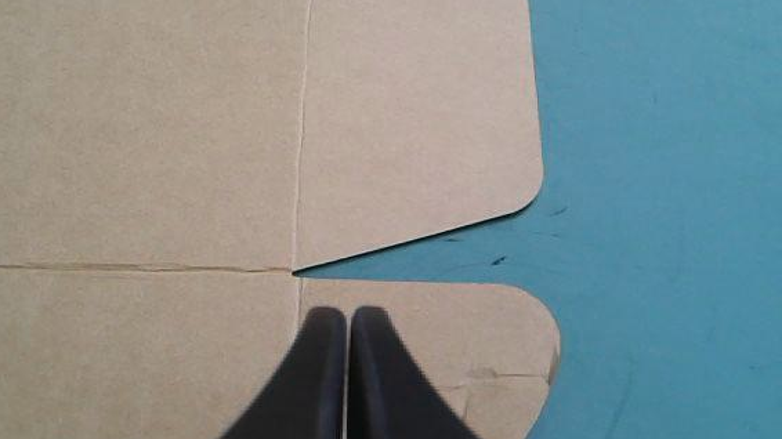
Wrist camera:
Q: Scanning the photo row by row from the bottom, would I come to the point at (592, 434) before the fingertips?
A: yes
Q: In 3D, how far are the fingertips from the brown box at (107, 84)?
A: 21.5 cm
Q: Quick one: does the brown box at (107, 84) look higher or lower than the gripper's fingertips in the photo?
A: higher
